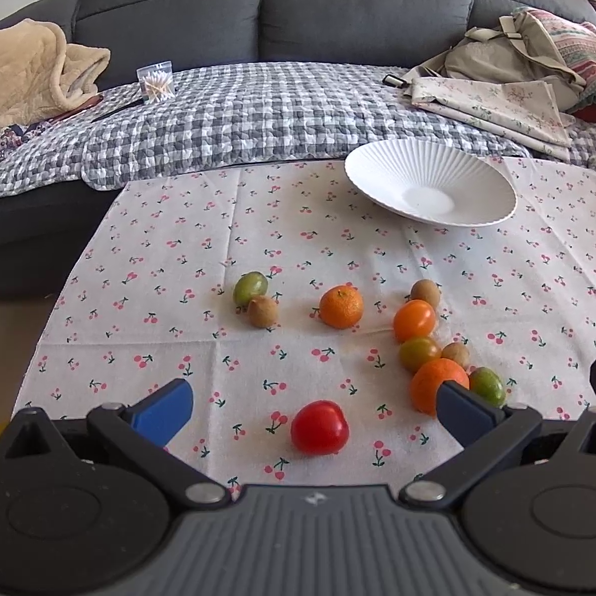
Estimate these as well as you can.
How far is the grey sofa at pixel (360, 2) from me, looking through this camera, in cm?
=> The camera is 76.6cm from the grey sofa at pixel (360, 2).
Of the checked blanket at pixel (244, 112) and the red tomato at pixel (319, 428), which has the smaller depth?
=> The red tomato, I think.
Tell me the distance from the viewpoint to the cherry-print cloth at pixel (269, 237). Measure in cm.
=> Close to 40.7cm.
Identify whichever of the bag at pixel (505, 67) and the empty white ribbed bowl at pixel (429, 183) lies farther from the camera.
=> Probably the bag.
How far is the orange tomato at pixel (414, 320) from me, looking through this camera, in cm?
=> About 29.2cm from the camera.
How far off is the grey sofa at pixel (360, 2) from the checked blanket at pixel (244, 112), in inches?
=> About 23.3in.
